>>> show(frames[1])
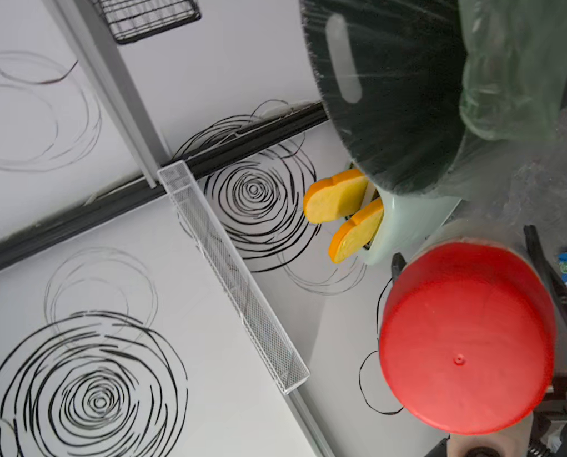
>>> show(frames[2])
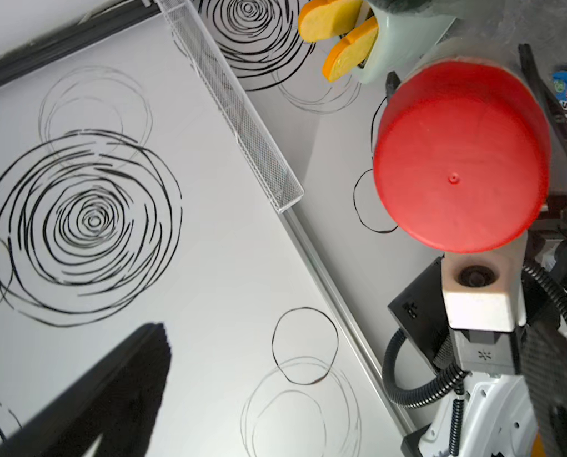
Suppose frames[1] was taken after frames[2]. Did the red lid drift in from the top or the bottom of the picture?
the top

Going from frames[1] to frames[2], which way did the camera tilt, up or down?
down

